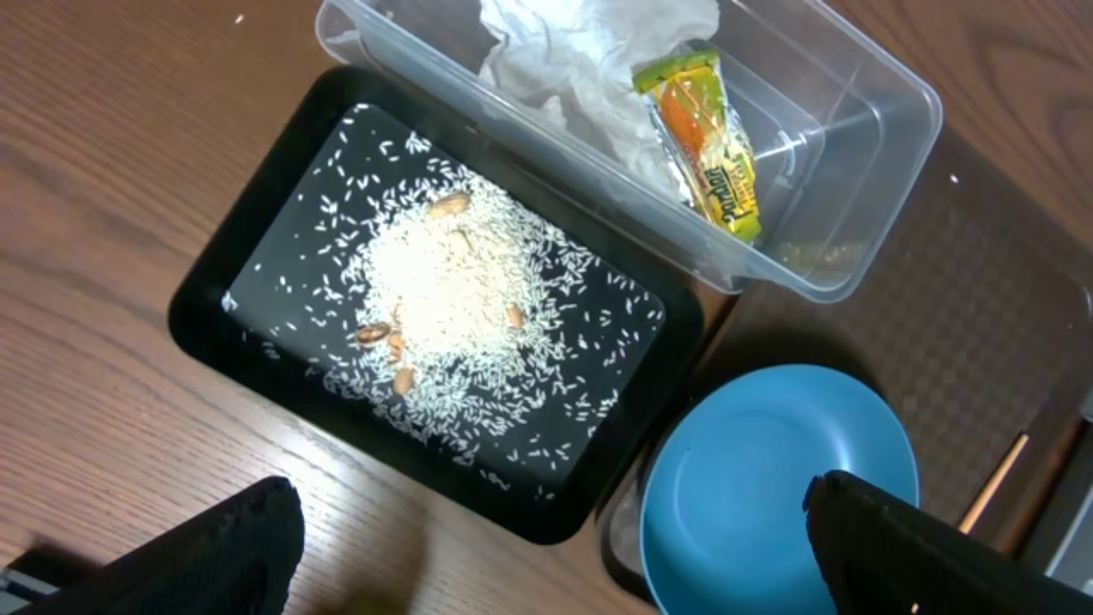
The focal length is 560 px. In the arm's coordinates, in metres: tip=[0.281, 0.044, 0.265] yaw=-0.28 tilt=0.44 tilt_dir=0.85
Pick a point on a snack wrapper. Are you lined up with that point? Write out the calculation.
Snack wrapper: pixel (680, 86)
Going straight down, the gripper lands at: (465, 336)
Error right in the image ≈ 0.124 m
Error up in the image ≈ 0.153 m
Image right, in the arm's axes = (cos(yaw), sin(yaw)) = (cos(-0.28), sin(-0.28)) = (0.961, -0.276)
Image up, in the arm's axes = (-sin(yaw), cos(yaw)) = (0.276, 0.961)
Move = error right · image right + error up · image up = 0.124 · (0.961, -0.276) + 0.153 · (0.276, 0.961) = (0.161, 0.113) m
Target = tip + move = (0.281, 0.044) + (0.161, 0.113) = (0.442, 0.157) m
Length of the move = √(0.161² + 0.113²) = 0.197 m
Lined up (within 0.02 m)? 0.197 ≥ 0.02, so no
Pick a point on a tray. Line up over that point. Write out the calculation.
Tray: pixel (248, 315)
Going straight down, the gripper lands at: (465, 336)
Error right in the image ≈ -0.131 m
Error up in the image ≈ 0.015 m
Image right, in the arm's axes = (cos(yaw), sin(yaw)) = (cos(-0.28), sin(-0.28)) = (0.961, -0.276)
Image up, in the arm's axes = (-sin(yaw), cos(yaw)) = (0.276, 0.961)
Move = error right · image right + error up · image up = -0.131 · (0.961, -0.276) + 0.015 · (0.276, 0.961) = (-0.122, 0.051) m
Target = tip + move = (0.281, 0.044) + (-0.122, 0.051) = (0.159, 0.095) m
Length of the move = √((-0.122)² + 0.051²) = 0.132 m
Lined up before moving (within 0.02 m)? 0.132 ≥ 0.02, so no
